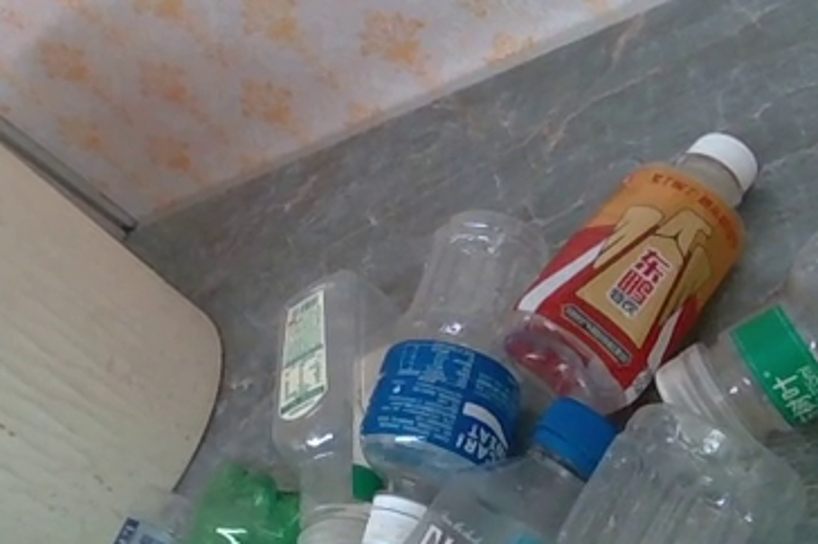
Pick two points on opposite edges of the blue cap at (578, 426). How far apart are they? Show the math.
Physical span ≈ 2.2 cm
Opposite edges: (558, 457), (590, 409)
Span in the image = √((590 − 558)² + (457 − 409)²) = 58 px
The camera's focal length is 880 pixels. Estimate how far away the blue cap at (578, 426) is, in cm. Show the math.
Depth = focal length × physical span / span in the image = 880 × 2.2 / 58 = 33.4 cm
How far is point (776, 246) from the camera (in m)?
0.36
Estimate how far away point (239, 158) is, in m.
0.81
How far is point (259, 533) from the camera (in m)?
0.41
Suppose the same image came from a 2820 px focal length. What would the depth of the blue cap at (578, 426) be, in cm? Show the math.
Depth = focal length × physical span / span in the image = 2820 × 2.2 / 58 = 107.0 cm
